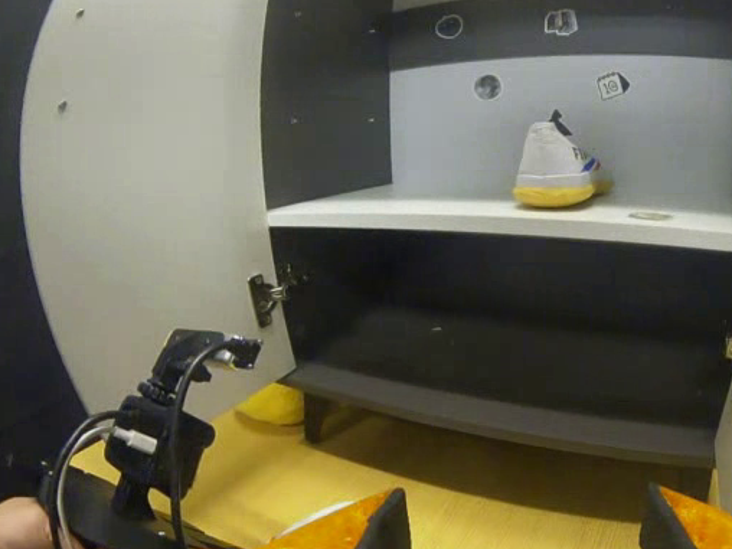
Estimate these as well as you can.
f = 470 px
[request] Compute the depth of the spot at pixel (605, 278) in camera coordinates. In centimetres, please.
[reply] approximately 51.5 cm
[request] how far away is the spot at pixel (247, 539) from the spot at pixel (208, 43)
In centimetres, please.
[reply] approximately 54.7 cm
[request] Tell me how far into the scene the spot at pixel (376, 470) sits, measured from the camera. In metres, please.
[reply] approximately 0.470 m
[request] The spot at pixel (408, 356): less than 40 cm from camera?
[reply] no
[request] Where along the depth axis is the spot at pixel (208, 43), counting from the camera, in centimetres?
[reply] approximately 39.4 cm
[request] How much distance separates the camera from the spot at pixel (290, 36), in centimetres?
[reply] approximately 47.5 cm
